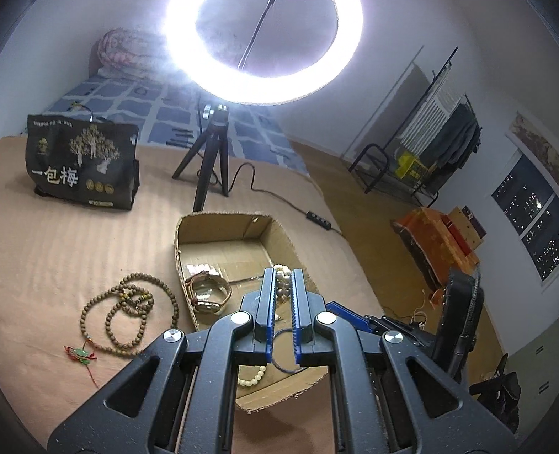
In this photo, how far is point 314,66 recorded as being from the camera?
0.238m

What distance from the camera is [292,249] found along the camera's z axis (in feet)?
1.132

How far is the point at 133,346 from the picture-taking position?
19.0cm

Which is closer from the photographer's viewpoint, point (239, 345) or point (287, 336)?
point (239, 345)

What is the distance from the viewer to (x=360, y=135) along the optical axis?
1981 millimetres

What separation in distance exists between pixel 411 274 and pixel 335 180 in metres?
0.930

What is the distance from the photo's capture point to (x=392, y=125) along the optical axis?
1.952 m

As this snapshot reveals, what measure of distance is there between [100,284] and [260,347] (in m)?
0.274

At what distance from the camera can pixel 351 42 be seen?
0.679 feet

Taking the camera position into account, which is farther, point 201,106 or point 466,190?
point 466,190

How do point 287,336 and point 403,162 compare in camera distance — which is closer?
point 287,336

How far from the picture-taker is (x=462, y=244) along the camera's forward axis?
1.339 metres

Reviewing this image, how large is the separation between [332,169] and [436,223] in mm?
1002

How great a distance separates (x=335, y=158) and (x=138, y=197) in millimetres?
2043

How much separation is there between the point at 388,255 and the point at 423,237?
389 millimetres

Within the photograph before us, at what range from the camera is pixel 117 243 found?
262 mm

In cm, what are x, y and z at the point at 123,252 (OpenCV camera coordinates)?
(-22.7, 4.0, 26.0)

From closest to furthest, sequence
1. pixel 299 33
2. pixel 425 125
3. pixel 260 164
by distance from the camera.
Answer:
pixel 299 33 → pixel 260 164 → pixel 425 125

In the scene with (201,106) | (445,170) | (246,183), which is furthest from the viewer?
(445,170)

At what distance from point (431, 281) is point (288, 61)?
1.660m

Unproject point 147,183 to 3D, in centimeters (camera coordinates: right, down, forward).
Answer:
(-25.6, -8.2, 36.3)

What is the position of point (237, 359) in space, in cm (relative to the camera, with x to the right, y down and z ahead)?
(-1.5, 4.8, 6.7)

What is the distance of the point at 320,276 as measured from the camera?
0.421 meters
